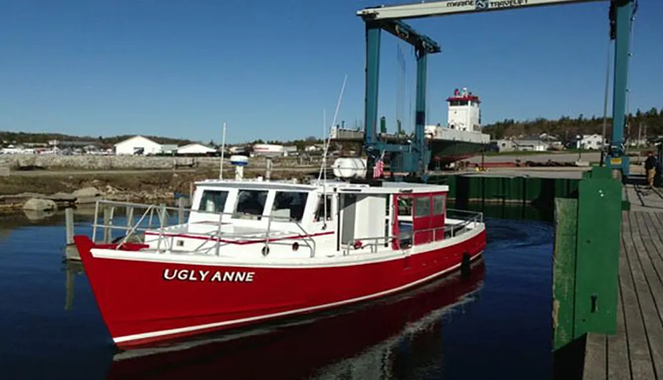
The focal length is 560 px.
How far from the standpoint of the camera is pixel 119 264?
9.05 meters

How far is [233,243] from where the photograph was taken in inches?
416

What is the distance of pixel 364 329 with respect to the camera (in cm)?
1134

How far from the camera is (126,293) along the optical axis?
363 inches

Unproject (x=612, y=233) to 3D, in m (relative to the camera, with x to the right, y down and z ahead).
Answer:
(2.94, 0.45, 5.83)

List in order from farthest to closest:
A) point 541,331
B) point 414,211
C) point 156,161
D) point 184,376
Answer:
point 156,161, point 414,211, point 541,331, point 184,376

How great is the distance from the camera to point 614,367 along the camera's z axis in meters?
5.00

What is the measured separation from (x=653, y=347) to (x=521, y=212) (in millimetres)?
30582

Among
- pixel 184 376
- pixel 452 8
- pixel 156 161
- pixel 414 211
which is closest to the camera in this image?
pixel 184 376

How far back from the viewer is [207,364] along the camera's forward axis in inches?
366

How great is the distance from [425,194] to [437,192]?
772 mm

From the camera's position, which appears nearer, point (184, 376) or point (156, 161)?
point (184, 376)

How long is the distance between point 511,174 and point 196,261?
4191cm

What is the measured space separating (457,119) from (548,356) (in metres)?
49.6

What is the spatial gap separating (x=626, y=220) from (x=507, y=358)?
5.03 metres

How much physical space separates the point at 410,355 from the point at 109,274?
5412mm

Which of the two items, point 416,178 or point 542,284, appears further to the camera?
point 416,178

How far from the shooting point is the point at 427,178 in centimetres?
3297

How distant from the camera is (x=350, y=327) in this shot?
11367 millimetres

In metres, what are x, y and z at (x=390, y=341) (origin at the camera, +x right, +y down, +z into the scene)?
(1.14, 2.95, 10.84)

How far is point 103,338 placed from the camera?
10492 millimetres

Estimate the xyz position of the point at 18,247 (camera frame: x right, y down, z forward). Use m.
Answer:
(-10.87, 2.00, 19.39)

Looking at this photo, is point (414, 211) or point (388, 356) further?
point (414, 211)
